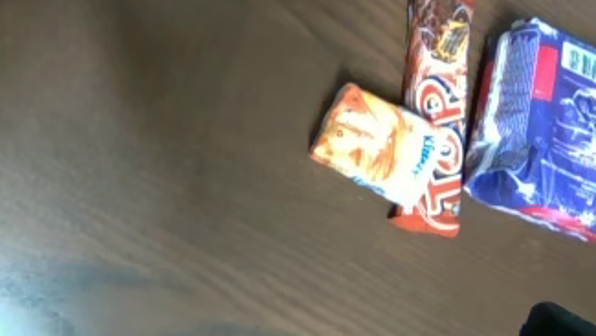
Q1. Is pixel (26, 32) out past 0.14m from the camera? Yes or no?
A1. yes

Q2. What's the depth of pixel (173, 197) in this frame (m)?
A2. ~0.364m

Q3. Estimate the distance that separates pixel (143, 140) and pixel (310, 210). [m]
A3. ~0.118m

